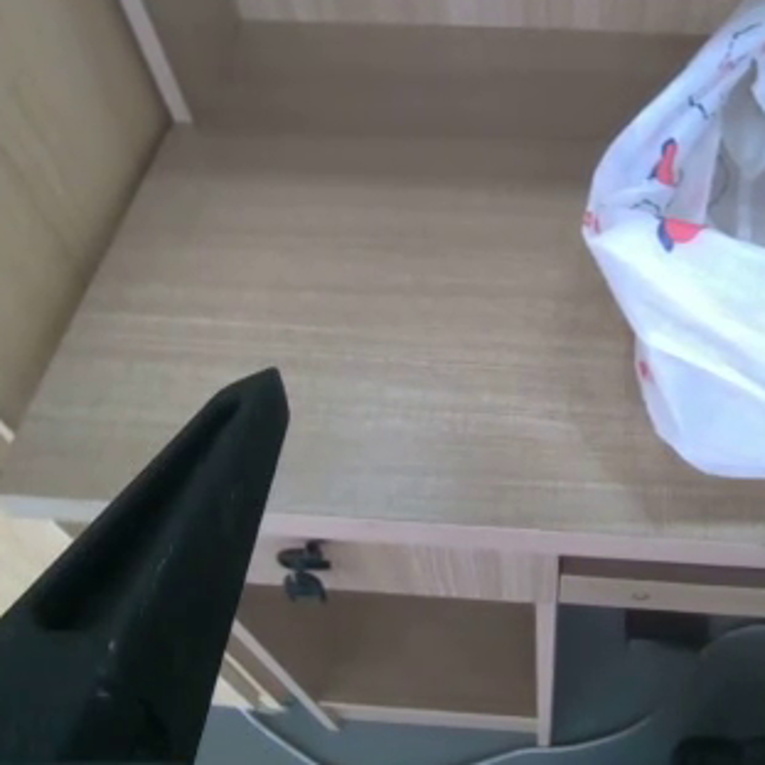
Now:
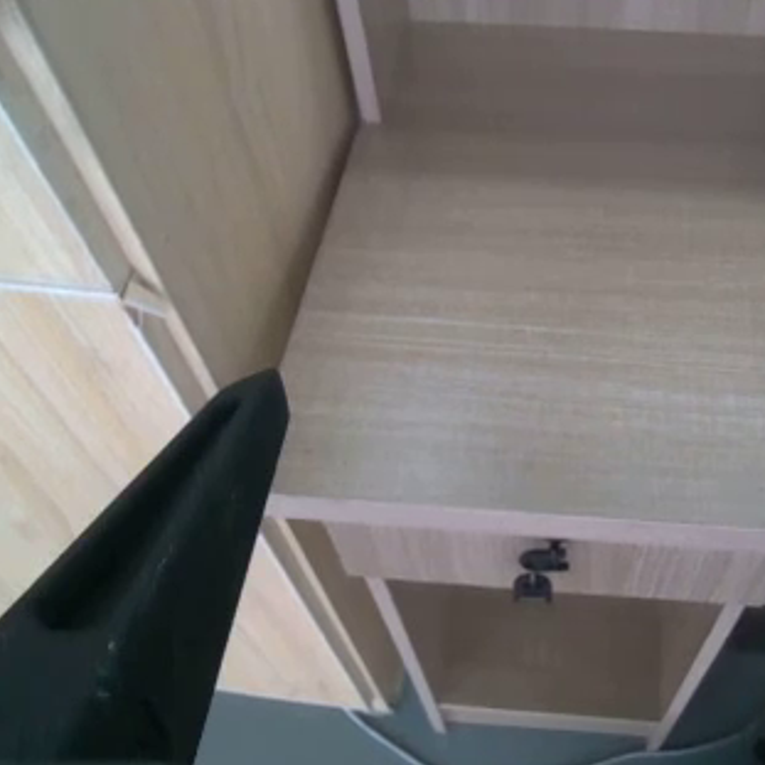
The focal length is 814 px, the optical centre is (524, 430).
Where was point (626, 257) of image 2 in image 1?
[410, 255]
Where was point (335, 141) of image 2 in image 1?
[142, 141]
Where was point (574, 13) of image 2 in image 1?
[402, 11]
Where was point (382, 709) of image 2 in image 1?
[274, 707]
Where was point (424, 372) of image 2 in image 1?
[187, 373]
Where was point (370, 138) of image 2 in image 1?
[179, 138]
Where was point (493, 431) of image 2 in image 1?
hidden
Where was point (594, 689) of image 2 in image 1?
[476, 686]
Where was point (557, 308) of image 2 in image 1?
[331, 308]
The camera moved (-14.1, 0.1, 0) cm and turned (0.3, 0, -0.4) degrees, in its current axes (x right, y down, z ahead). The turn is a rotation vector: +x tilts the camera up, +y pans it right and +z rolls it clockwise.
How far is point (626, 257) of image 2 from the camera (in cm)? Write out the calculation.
Match in image 1: (410, 255)
Lens distortion: small
Corrected for the turn = (410, 255) rotated by (-0.3, 0, 0.4) degrees = (411, 259)
Parallax in x = 411 − 626 = -215 px
Pixels from centre = 411 − 524 = -113 px
Depth = (focal length × move right − pixels from centre × move ahead) ÷ parallax = (814 × (-14.1) − (-113) × 0) ÷ (-215) = (-11477.4 − 0) ÷ (-215) = -11477.4 ÷ (-215) = 53.4 cm
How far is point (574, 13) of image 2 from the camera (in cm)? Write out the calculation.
Match in image 1: (402, 11)
Lens distortion: small
Corrected for the turn = (402, 11) rotated by (-0.3, 0, 0.4) degrees = (405, 16)
Parallax in x = 405 − 574 = -169 px
Pixels from centre = 405 − 524 = -119 px
Depth = (focal length × move right − pixels from centre × move ahead) ÷ parallax = (814 × (-14.1) − (-119) × 0) ÷ (-169) = (-11477.4 − 0) ÷ (-169) = -11477.4 ÷ (-169) = 67.9 cm
